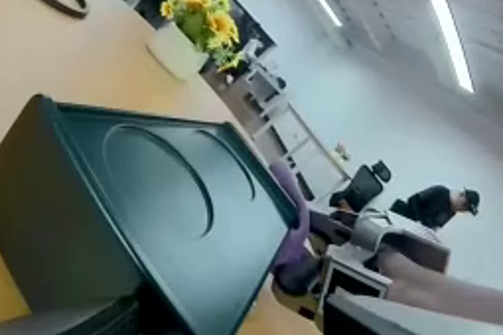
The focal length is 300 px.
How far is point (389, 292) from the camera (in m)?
0.22
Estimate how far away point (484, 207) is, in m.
2.71
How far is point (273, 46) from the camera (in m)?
5.05
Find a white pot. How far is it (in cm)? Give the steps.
Location: (170, 46)
Opposite edges: (154, 32), (197, 72)
Span in pixels = √((197 - 154)² + (72 - 32)²) = 59 px
Physical span ≈ 12.6 cm
Distance from the camera = focal length · physical span / span in pixels = 300 · 12.6 / 59 = 64.1 cm
